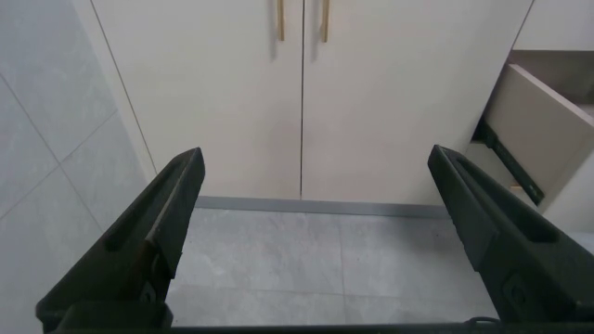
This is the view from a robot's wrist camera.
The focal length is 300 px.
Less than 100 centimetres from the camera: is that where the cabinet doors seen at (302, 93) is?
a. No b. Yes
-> b
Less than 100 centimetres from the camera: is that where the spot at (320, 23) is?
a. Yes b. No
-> a
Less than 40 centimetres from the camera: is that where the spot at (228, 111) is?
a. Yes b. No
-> b
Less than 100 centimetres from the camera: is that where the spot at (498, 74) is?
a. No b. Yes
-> b
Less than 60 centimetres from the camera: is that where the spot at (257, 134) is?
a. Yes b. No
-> b
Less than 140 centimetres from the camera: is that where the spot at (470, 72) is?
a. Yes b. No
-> a
